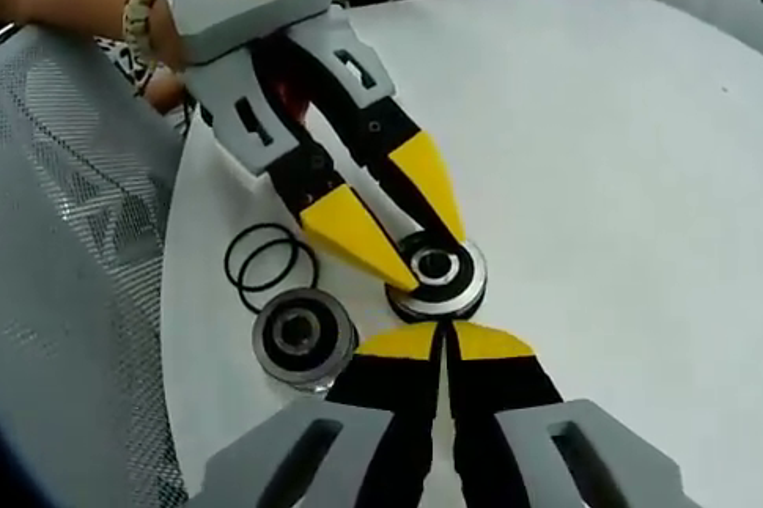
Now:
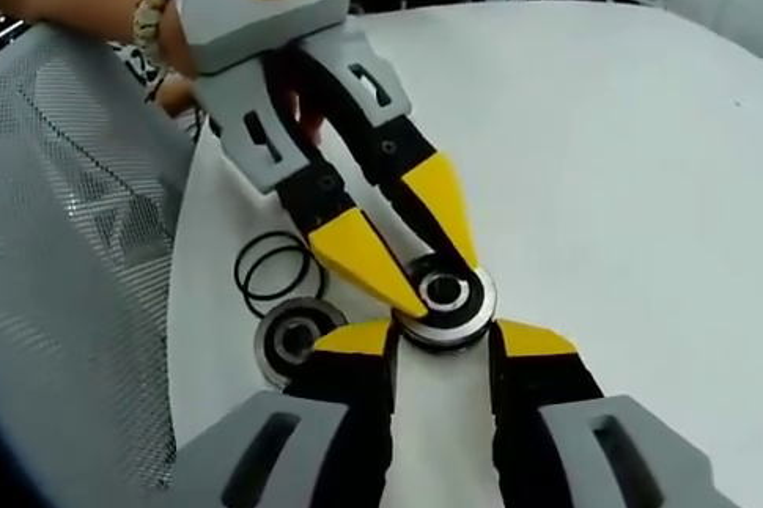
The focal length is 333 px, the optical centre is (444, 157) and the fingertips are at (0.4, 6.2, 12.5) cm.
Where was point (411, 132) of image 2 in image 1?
[396, 113]
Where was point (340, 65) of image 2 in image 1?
[326, 51]
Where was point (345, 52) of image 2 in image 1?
[330, 39]
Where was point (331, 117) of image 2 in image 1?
[317, 101]
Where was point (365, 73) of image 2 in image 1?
[350, 58]
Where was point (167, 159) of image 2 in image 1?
[157, 157]
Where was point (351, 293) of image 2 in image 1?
[344, 280]
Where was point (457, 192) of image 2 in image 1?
[442, 169]
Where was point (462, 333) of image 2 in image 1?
[453, 306]
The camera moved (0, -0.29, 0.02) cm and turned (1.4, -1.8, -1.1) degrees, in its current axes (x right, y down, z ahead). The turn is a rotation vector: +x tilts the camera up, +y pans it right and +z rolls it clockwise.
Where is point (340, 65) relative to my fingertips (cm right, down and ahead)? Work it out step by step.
In image 1: (326, 51)
Lens distortion: small
With the camera's turn undone = (326, 51) rotated by (-1.4, 1.8, 1.1) degrees = (340, 59)
Disparity in y = 59 - 65 = -6 px, too small to triangulate
Estimated depth: about 13.7 cm
Right of the camera: about -4.5 cm
Down from the camera: about -4.0 cm
Offset = (right, down, depth) - fingertips = (-4.5, -4.0, 13.7) - (0.4, 6.2, 12.5) = (-4.9, -10.2, 1.2) cm
Between the fingers? no
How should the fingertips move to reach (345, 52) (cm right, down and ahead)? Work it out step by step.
In image 1: (330, 39)
Lens distortion: small
With the camera's turn undone = (330, 39) rotated by (-1.4, 1.8, 1.1) degrees = (345, 47)
Disparity in y = 47 - 52 = -5 px, too small to triangulate
Estimated depth: about 14.0 cm
Right of the camera: about -4.5 cm
Down from the camera: about -4.7 cm
Offset = (right, down, depth) - fingertips = (-4.5, -4.7, 14.0) - (0.4, 6.2, 12.5) = (-4.9, -10.9, 1.5) cm
Between the fingers? no
